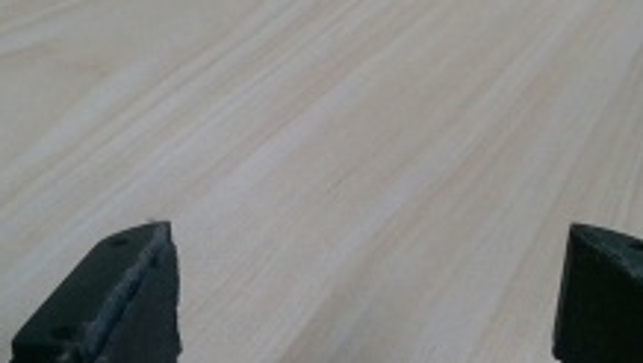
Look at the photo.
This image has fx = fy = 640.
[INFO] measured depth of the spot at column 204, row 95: 19.8 cm
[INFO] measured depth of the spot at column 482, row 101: 24.1 cm
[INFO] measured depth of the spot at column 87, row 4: 20.8 cm
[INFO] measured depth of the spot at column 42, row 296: 14.3 cm
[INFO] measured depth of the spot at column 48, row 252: 15.0 cm
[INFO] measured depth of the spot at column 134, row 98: 18.9 cm
